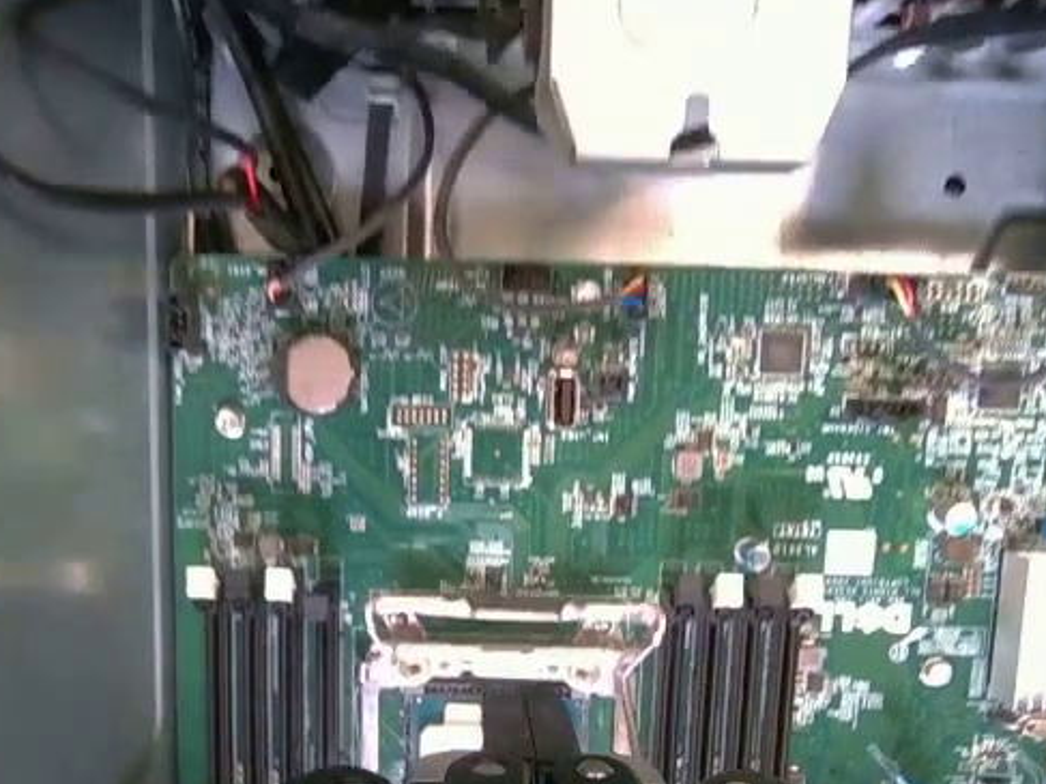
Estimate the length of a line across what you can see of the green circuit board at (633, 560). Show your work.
Physical size ≈ 22.4 cm
Endpoints: (174, 551), (1001, 568)
Size in pixels = sqrt((1001 - 174)^2 + (568 - 551)^2) = 827 px
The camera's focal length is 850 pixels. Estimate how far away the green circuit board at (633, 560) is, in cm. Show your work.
Distance = focal length * physical size / size in pixels = 850 * 22.4 / 827 = 23.0 cm
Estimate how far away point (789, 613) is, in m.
0.216
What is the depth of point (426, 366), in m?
0.224
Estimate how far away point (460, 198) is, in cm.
23.1
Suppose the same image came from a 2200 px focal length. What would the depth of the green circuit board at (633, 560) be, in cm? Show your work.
Distance = focal length * physical size / size in pixels = 2200 * 22.4 / 827 = 59.6 cm
